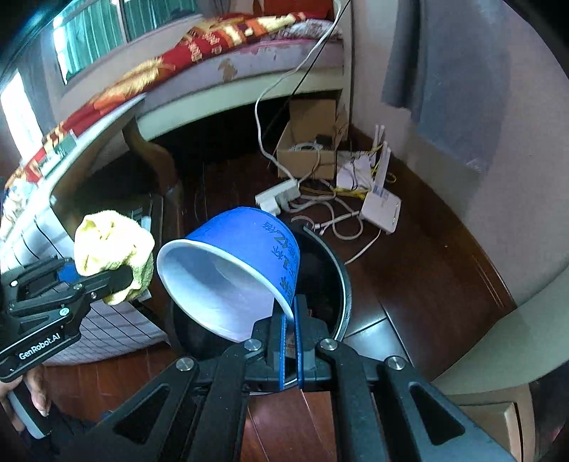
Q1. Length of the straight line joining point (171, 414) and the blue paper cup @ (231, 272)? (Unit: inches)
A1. Roughly 4.6 in.

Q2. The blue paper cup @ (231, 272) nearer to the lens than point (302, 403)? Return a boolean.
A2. True

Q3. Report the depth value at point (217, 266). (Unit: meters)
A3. Its depth is about 0.151 m.

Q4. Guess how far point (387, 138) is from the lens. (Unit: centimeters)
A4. Roughly 67.5 cm from the viewpoint.

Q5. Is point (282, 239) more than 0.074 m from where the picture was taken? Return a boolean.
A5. True

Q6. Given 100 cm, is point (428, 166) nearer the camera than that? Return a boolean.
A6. True

